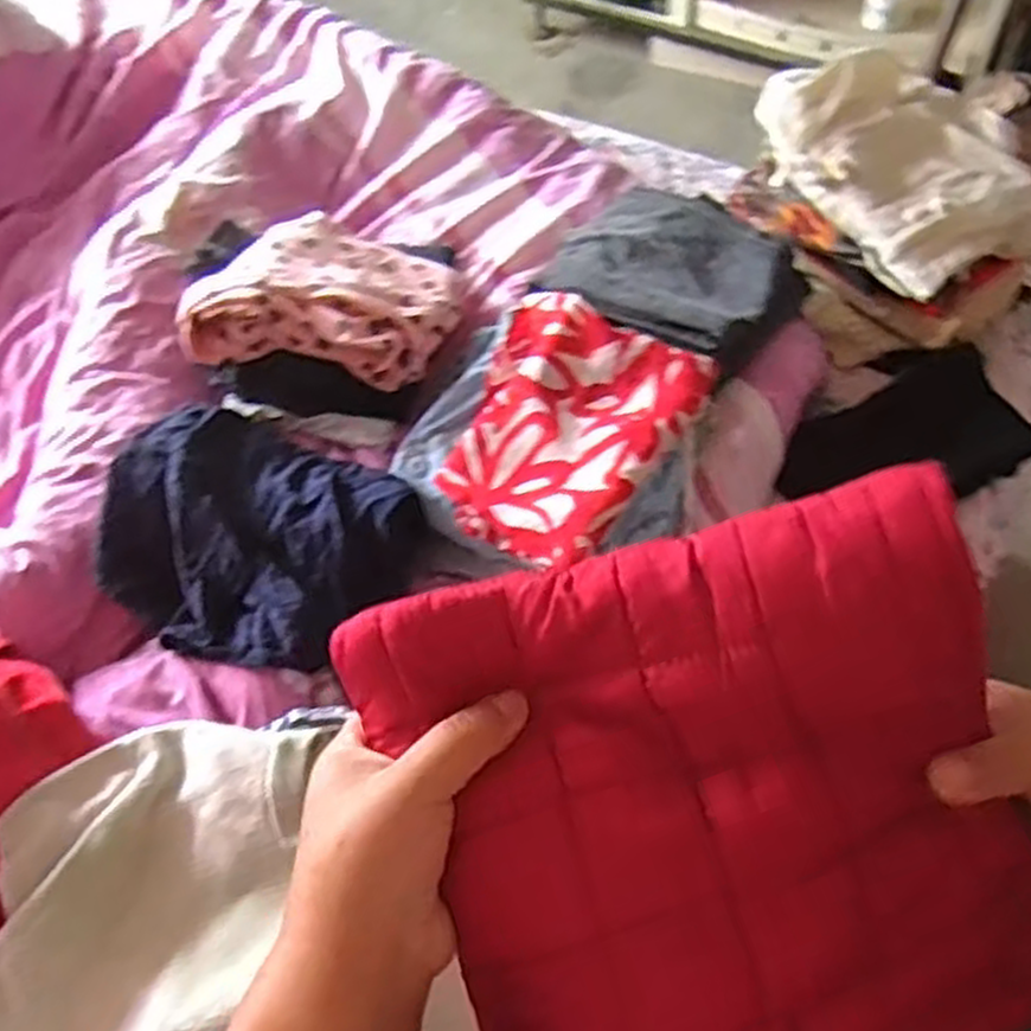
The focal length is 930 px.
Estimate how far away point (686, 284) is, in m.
0.87
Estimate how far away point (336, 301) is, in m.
0.82
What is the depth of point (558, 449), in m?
0.75
